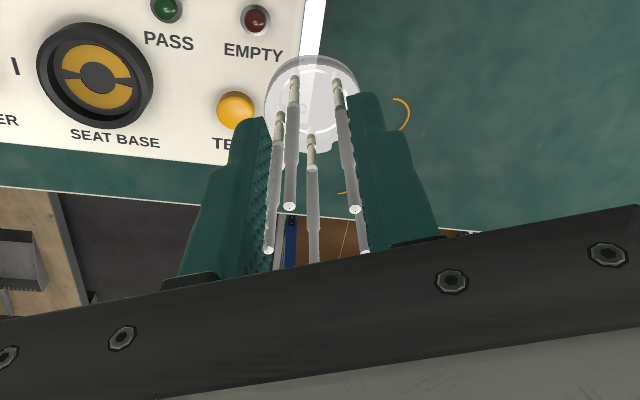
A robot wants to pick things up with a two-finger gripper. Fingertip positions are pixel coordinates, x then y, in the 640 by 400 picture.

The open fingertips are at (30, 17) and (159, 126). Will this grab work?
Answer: Yes

